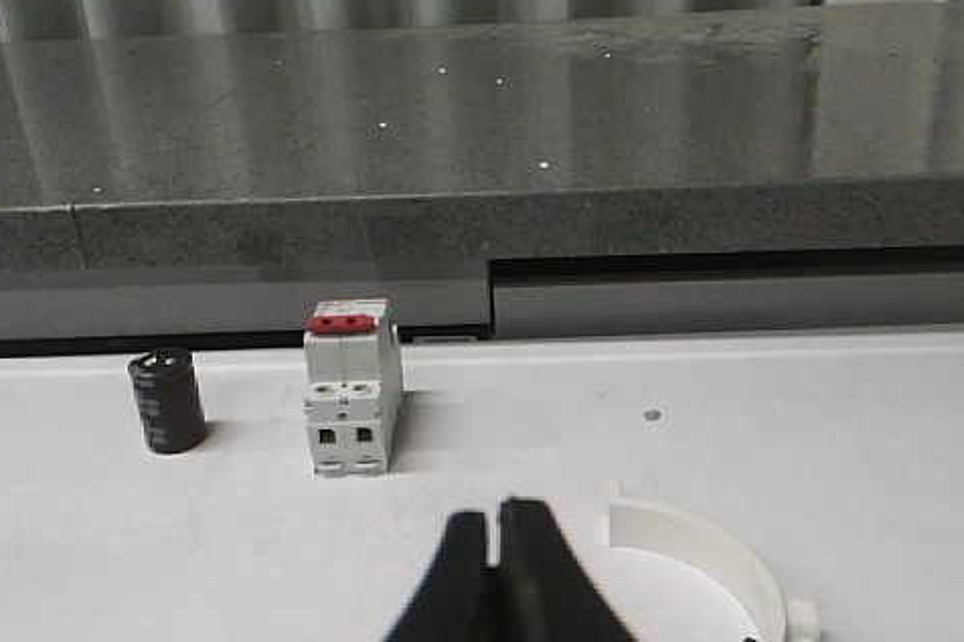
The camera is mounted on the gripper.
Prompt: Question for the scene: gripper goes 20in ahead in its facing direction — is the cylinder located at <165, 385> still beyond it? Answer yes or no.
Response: no

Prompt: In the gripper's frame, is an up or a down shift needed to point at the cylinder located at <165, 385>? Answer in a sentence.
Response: To aim directly at the cylinder located at <165, 385>, the end effector must shift, in its own frame, down.

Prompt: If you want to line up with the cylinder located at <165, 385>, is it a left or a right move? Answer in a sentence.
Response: To grasp the cylinder located at <165, 385>, the jaws have to slide left.

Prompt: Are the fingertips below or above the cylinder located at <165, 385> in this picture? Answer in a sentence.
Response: In the picture, the fingertips are below the cylinder located at <165, 385>.

